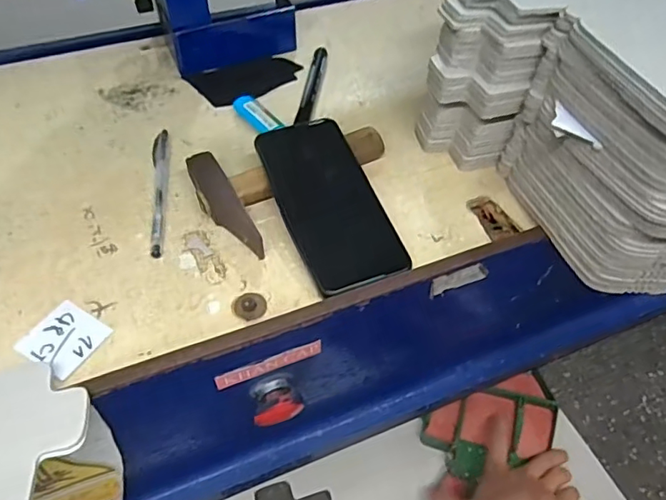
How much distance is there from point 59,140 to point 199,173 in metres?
0.16

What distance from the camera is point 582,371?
684 millimetres

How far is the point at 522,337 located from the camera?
56.2 cm

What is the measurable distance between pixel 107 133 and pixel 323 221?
245 millimetres

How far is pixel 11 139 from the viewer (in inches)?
19.75

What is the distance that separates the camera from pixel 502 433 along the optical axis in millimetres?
564

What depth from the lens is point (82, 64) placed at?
1.923 ft

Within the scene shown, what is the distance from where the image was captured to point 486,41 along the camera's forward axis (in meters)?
0.42

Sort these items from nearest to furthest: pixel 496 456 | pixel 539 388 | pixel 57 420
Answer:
pixel 57 420, pixel 496 456, pixel 539 388

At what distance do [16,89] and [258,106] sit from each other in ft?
0.85

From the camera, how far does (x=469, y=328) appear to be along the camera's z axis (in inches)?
22.38

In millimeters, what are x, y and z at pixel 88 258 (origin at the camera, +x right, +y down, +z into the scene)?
(-188, 6, 413)

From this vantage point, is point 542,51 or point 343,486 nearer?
point 542,51

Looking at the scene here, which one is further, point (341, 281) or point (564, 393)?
point (564, 393)

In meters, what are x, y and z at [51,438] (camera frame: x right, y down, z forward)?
(-0.159, 0.106, 0.303)

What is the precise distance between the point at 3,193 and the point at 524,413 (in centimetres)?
57.9

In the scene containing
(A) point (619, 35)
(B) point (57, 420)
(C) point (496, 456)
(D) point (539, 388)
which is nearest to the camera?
(B) point (57, 420)

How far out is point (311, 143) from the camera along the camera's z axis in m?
0.45

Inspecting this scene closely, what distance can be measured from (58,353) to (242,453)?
0.683 ft

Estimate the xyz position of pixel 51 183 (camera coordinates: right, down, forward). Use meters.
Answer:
(-0.244, -0.058, 0.466)

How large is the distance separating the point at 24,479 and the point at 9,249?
195mm

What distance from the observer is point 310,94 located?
1.758ft

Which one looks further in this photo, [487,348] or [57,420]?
[487,348]
